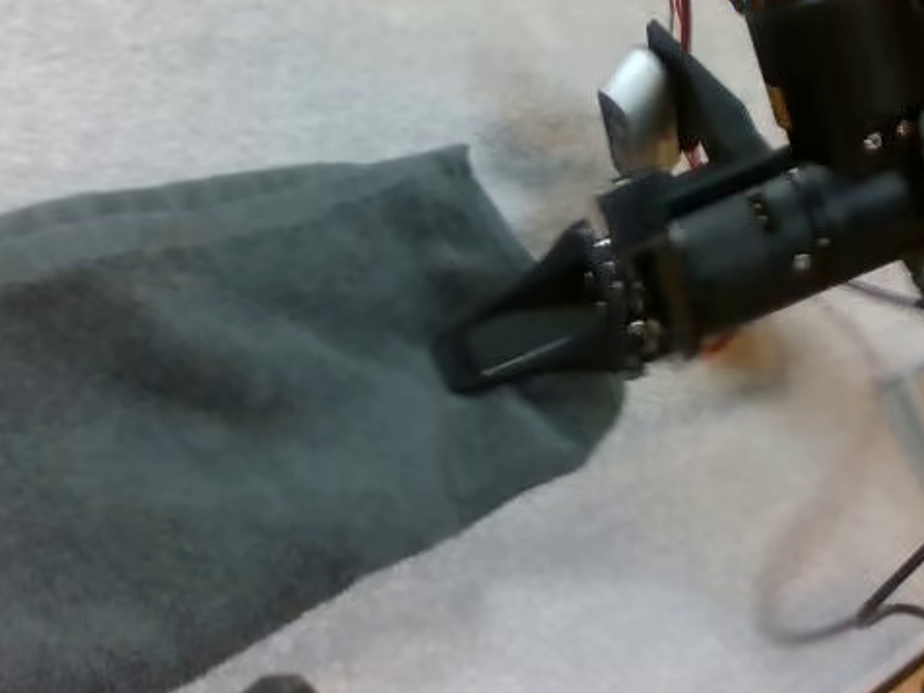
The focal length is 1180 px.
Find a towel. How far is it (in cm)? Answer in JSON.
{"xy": [198, 445], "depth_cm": 37.1}
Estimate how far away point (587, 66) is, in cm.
58.5
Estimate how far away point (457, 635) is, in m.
0.407
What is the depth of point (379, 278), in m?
0.443
